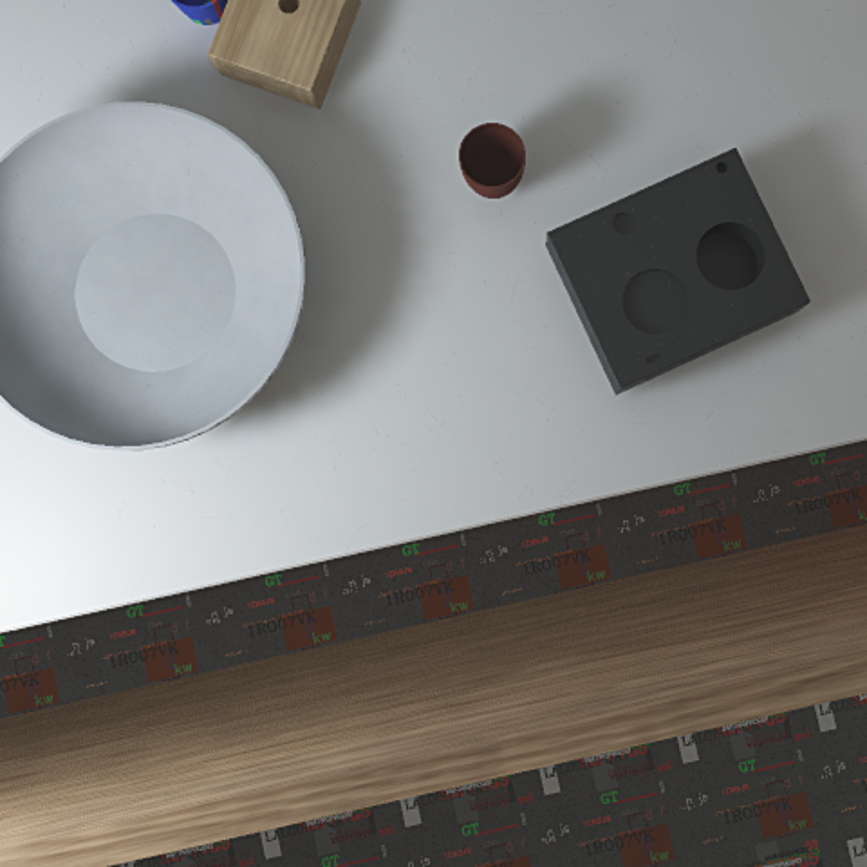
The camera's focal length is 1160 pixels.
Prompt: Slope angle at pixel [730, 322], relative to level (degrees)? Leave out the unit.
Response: 0

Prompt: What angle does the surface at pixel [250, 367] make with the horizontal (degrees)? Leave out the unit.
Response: 37

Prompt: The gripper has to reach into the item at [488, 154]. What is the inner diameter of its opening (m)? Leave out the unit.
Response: 0.046

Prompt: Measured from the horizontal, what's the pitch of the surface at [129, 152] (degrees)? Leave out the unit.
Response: 39

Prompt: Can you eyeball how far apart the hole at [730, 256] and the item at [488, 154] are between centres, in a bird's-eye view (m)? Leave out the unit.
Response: 0.186

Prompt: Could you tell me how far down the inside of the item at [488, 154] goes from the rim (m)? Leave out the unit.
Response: 0.047

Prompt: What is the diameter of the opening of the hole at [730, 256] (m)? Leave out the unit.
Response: 0.050

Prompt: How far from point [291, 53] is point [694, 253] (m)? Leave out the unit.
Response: 0.330

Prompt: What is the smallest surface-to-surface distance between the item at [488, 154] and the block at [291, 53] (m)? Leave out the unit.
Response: 0.119

